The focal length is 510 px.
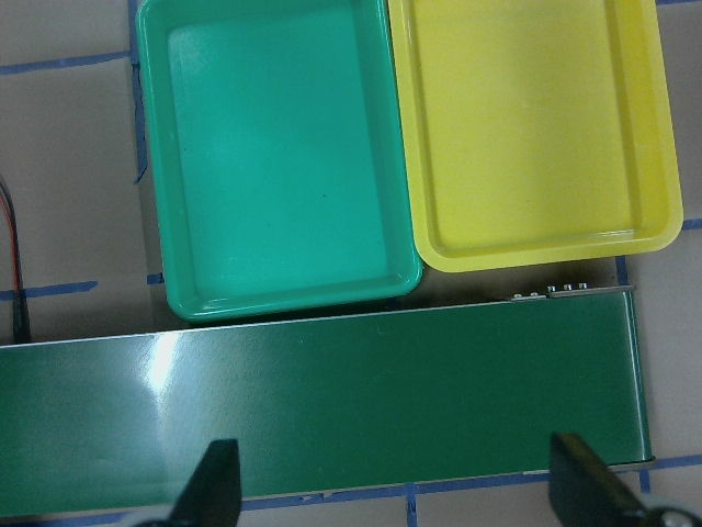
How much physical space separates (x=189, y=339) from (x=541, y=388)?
312mm

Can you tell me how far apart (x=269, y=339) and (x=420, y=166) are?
0.22 meters

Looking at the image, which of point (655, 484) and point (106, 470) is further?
point (655, 484)

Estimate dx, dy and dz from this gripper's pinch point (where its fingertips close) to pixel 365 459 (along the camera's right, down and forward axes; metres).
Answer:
(-0.001, 0.113, 0.284)

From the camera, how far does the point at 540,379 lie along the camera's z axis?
0.45 meters

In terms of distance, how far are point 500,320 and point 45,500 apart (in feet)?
1.41

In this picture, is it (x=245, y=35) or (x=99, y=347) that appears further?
(x=245, y=35)

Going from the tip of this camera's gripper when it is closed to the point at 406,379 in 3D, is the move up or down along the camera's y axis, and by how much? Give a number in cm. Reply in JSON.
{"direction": "down", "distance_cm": 4.4}

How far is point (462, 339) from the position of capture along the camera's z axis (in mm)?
447

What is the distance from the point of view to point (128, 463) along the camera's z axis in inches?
17.54

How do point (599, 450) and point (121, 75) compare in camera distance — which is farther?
point (121, 75)

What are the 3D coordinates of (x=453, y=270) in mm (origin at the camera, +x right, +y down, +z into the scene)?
(97, 7, 492)

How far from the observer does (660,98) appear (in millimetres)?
491

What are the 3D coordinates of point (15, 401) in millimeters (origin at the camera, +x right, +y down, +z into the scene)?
(-299, 122, 450)

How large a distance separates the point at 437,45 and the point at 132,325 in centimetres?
42.7

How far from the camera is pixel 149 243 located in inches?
20.75

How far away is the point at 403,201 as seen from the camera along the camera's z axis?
0.50 m

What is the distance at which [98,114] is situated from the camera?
534 millimetres

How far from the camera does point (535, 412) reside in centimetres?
44.4

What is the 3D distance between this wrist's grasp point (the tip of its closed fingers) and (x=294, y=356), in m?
0.30

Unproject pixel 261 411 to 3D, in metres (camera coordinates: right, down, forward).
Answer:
(-0.080, 0.129, 0.447)

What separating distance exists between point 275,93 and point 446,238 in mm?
231

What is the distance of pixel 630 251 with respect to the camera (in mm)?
487

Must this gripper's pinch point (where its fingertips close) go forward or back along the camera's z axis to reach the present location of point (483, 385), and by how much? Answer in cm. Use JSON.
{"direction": "forward", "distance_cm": 28.6}

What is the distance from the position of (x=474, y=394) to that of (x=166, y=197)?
34.9 cm
